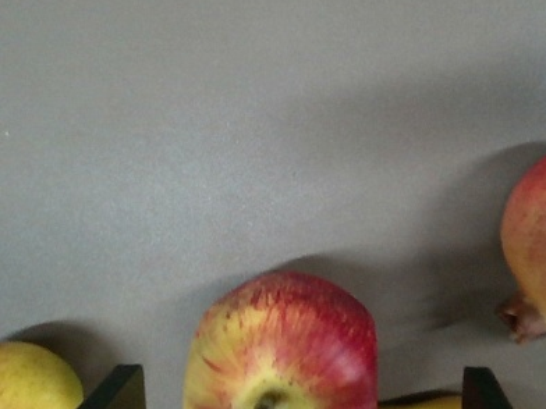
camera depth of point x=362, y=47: 21.2 cm.
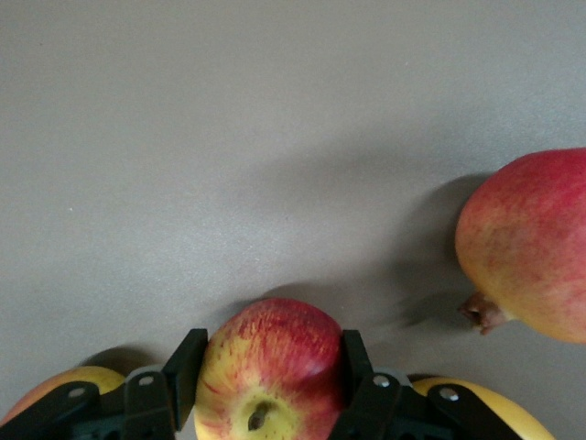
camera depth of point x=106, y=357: 20.0 cm.
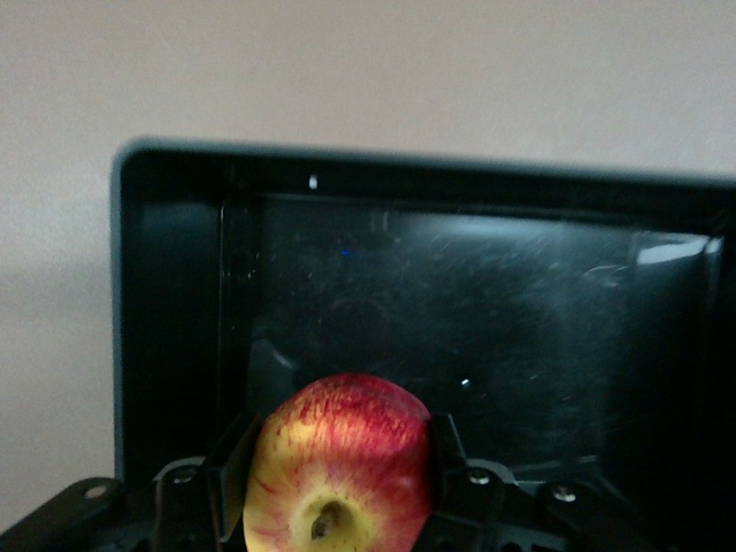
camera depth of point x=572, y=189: 20.2 cm.
